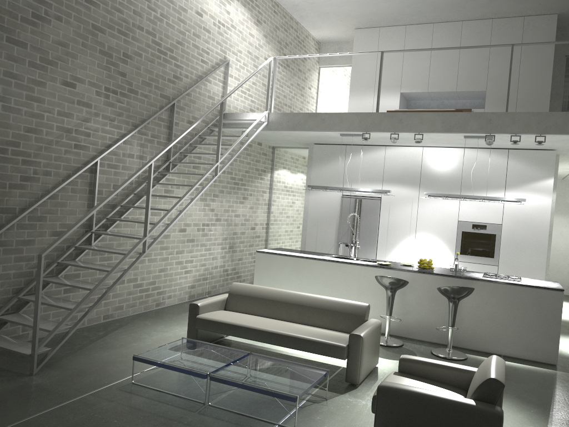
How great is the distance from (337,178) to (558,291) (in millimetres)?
4382

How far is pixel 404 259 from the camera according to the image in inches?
351

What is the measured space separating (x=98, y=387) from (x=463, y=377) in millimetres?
3160

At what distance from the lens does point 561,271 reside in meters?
12.9

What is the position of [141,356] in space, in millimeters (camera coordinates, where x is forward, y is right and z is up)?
(4522, -1308, -1313)

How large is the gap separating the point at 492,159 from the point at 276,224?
4.52 metres

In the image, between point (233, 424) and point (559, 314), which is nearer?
point (233, 424)

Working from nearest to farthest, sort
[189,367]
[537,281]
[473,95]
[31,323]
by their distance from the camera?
[189,367], [31,323], [537,281], [473,95]

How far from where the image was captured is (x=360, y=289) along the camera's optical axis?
730cm

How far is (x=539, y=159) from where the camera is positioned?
804 cm

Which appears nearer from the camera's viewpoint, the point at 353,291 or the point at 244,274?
the point at 353,291

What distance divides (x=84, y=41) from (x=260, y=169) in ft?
16.2

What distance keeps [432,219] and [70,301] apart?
605 cm

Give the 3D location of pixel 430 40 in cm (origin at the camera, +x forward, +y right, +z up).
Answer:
(1085, 322, 381)

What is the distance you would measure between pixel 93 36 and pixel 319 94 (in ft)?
25.0

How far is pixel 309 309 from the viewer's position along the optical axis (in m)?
5.79

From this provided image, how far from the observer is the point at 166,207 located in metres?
7.59

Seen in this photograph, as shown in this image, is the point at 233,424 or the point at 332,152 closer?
the point at 233,424

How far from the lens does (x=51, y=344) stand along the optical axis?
547cm

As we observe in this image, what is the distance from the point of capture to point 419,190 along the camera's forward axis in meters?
8.82

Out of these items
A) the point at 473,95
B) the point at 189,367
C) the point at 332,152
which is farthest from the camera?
the point at 473,95

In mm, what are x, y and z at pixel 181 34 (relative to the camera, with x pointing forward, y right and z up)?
(7564, -1582, 2751)

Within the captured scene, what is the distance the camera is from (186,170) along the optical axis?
7979 millimetres
